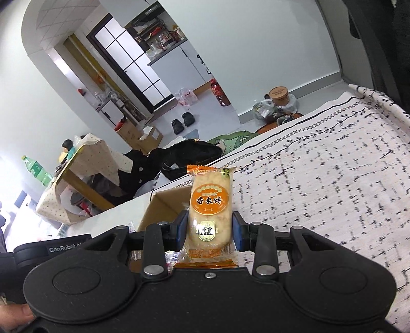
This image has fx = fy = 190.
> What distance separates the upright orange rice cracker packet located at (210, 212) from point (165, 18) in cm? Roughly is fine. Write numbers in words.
Two hundred ninety-four centimetres.
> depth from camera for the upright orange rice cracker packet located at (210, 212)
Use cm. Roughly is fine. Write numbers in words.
Thirteen centimetres.
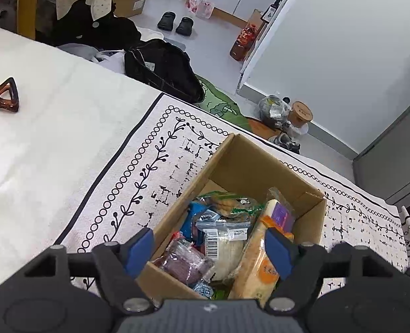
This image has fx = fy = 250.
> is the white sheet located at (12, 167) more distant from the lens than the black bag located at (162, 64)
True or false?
False.
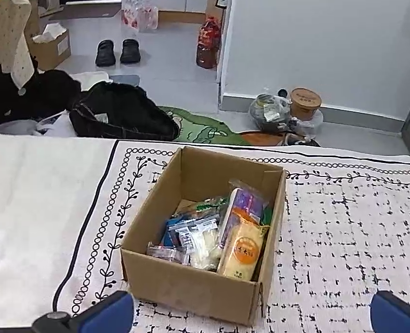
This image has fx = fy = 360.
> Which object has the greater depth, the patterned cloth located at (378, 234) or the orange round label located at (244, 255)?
The patterned cloth.
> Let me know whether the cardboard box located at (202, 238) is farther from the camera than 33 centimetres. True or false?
True.
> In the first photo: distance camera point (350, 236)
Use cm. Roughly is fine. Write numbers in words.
Twenty-one centimetres.
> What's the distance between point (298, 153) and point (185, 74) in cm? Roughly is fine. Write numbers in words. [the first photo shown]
Two hundred twenty-six centimetres.
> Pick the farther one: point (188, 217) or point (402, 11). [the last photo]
Point (402, 11).
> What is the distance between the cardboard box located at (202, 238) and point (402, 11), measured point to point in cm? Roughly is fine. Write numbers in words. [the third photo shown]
One hundred thirty-five centimetres.
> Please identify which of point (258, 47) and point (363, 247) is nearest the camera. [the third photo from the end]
Point (363, 247).
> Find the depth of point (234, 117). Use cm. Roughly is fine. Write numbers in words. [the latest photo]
One hundred fifty-five centimetres.
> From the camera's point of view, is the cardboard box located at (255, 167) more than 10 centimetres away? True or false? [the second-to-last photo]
True.
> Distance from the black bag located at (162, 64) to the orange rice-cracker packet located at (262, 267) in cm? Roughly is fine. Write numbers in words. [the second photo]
Eighty-eight centimetres.
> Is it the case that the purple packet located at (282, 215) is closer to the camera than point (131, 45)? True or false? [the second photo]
True.
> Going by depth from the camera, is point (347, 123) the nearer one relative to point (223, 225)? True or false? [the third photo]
False.
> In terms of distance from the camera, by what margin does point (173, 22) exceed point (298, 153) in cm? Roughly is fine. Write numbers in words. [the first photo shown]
One hundred seventy-one centimetres.
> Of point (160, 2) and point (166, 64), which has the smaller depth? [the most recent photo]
Point (166, 64).
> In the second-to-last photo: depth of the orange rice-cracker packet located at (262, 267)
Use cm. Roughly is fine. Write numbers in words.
Twenty-two centimetres.
